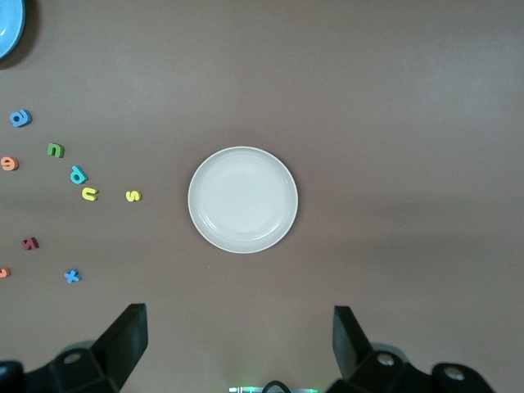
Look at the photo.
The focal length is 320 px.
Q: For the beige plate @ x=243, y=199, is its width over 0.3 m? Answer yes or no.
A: No
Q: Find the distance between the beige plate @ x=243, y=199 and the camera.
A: About 0.593 m.
